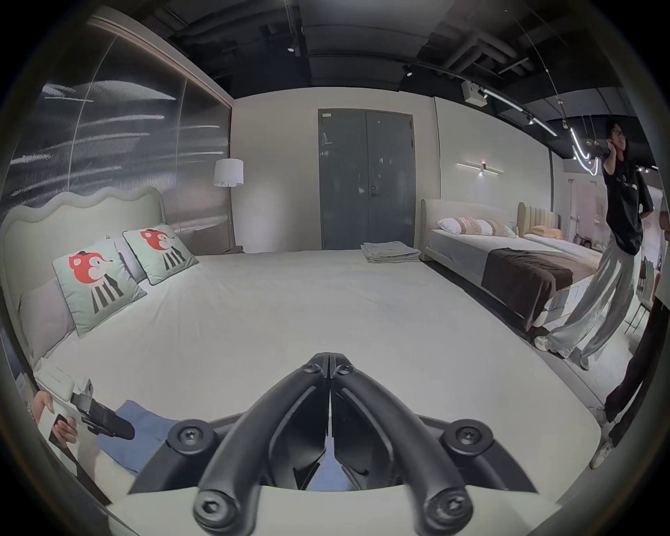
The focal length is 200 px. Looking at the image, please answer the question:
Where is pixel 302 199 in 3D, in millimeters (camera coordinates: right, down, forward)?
(-470, -1017, 2747)

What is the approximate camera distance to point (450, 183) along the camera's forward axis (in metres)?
2.66

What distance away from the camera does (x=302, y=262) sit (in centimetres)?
108.6

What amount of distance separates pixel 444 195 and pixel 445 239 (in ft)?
3.27

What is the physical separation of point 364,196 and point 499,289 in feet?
7.05

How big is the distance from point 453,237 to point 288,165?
2433 millimetres

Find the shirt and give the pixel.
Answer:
[145, 431]

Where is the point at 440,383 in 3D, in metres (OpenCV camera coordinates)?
(0.205, 0.222, 0.307)

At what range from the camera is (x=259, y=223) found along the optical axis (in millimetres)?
2820

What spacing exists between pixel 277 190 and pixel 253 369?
9.132ft

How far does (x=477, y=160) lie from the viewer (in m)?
2.50

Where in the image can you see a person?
(609, 246)

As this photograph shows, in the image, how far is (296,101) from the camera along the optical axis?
7.441ft

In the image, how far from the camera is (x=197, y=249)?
189.7cm

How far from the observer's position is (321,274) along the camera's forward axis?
89.7 cm

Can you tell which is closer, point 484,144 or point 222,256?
point 222,256

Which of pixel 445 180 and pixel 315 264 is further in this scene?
pixel 445 180

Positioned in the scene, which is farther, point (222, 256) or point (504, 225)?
point (504, 225)

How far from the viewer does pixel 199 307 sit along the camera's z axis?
58.9cm
